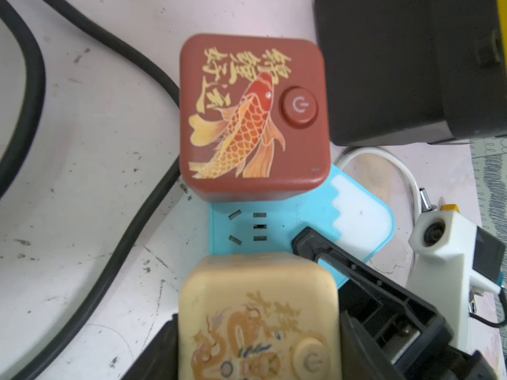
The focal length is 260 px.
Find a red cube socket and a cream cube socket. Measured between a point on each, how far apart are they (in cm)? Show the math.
Red cube socket: at (251, 116), depth ≈ 9.6 cm
Cream cube socket: at (255, 316), depth ≈ 8.7 cm
Gap across the image ≈ 6.5 cm
Depth gap = 9.6 - 8.7 = 0.9 cm
Total distance = √(gap across the image² + depth gap²) = √(6.5² + 0.9²) = 6.6 cm
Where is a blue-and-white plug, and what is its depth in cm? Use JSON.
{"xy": [294, 213], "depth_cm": 15.4}
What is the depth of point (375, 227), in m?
0.161
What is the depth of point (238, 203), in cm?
14.9
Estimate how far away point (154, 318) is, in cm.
15.1
